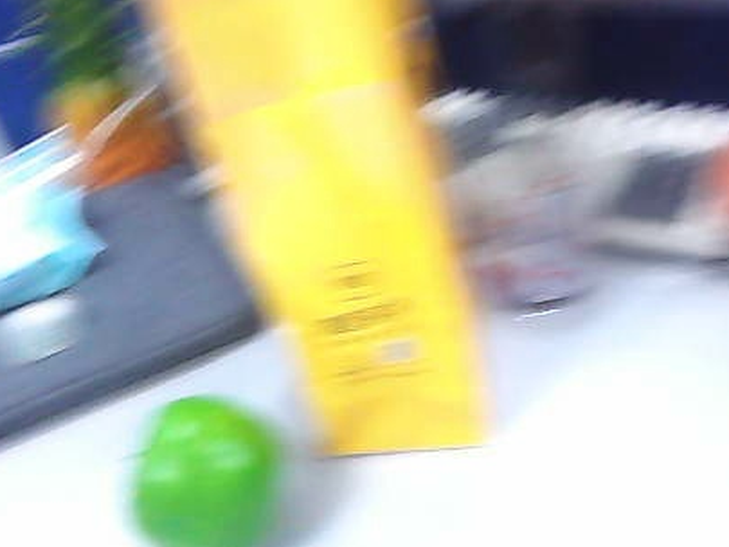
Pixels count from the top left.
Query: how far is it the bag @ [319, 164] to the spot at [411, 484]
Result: 0.186 m.
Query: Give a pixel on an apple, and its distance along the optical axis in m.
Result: [206, 474], 0.383 m
